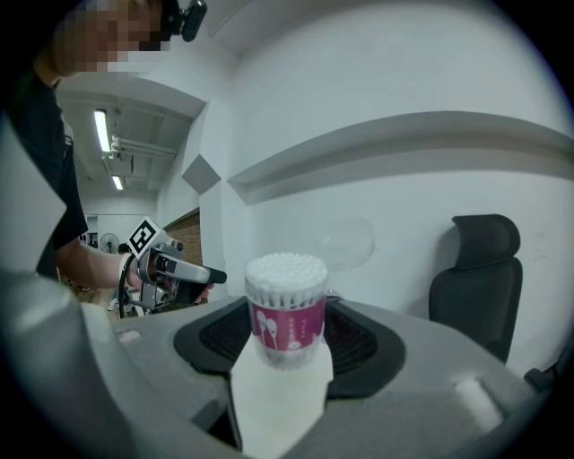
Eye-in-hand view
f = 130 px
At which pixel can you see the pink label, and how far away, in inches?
284,323, 2.9 inches
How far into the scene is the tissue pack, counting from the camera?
Not in the image.
